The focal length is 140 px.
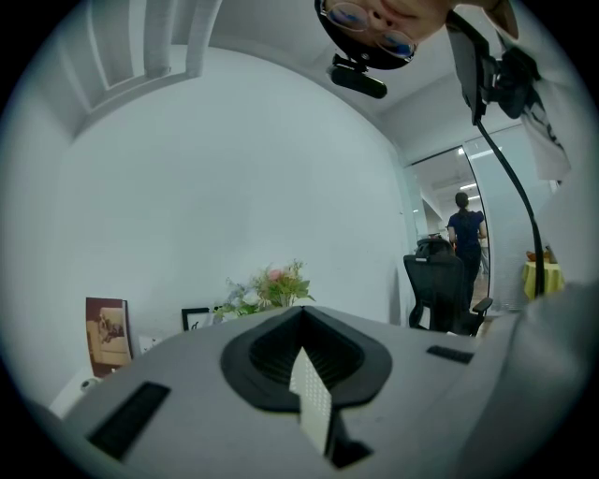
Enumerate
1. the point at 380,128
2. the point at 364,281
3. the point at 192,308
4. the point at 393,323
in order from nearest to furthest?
the point at 192,308
the point at 364,281
the point at 393,323
the point at 380,128

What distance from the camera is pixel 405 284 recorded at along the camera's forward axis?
3.969 ft

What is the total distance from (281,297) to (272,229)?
0.25 m

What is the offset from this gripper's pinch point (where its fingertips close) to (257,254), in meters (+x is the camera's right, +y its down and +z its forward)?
(-0.155, 0.002, 0.374)

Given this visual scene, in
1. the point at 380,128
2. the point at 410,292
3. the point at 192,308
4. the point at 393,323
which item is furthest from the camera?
the point at 380,128

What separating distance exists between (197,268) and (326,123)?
113.8cm

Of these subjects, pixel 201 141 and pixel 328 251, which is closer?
pixel 201 141

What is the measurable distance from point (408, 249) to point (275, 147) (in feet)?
5.30

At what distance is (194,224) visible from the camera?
38.6 cm

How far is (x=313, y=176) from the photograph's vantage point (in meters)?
0.68

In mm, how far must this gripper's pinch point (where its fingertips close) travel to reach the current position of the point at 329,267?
566

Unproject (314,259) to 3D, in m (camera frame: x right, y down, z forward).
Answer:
(0.067, 0.093, 0.612)

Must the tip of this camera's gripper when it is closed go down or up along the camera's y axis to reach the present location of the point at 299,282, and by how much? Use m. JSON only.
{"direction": "down", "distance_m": 0.078}

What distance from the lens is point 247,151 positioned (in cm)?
50.8

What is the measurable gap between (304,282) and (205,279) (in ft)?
1.02

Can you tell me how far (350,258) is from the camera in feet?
2.43

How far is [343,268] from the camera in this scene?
70.5cm

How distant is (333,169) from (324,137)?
9.46 inches

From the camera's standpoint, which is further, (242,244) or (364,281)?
(364,281)

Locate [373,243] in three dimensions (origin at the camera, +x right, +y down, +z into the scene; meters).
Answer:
(0.508, 0.036, 0.901)

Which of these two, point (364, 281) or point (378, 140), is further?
point (378, 140)

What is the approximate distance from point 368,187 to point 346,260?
0.62m

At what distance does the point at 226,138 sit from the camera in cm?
46.4

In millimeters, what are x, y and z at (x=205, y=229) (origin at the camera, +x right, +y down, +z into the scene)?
(-301, -28, 403)

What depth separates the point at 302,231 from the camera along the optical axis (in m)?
0.60

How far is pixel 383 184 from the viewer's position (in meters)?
1.16

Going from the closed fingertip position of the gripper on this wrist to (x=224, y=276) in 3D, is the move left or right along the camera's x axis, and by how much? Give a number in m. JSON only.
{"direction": "left", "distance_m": 0.250}
